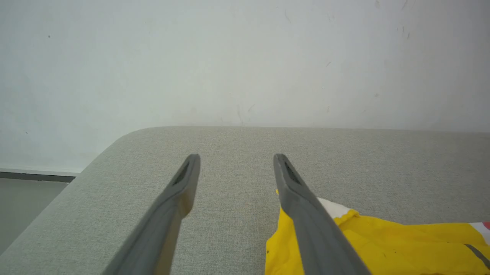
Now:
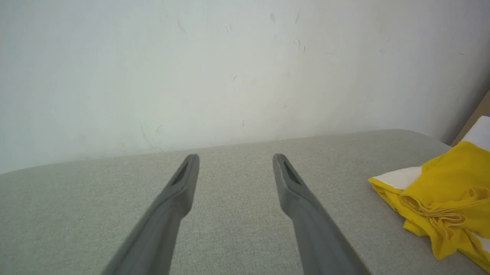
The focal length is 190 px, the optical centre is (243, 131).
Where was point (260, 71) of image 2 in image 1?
[355, 60]
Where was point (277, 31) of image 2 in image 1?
[380, 19]
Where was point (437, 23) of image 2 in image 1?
out of view
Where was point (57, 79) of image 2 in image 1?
[184, 60]
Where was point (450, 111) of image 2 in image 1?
out of view
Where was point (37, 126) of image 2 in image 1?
[164, 96]
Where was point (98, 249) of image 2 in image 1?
[227, 183]
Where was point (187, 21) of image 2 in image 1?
[292, 11]
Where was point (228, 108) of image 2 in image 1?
[315, 94]
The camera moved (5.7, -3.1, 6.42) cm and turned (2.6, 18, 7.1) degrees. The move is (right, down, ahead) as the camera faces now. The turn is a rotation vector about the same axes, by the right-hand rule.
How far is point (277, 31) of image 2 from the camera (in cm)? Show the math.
Match in image 1: (380, 19)
Lens distortion: too large to triangulate
Depth ≈ 44.8 cm
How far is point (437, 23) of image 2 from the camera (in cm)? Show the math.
Match in image 1: out of view, so can't triangulate
Depth ≈ 54.5 cm
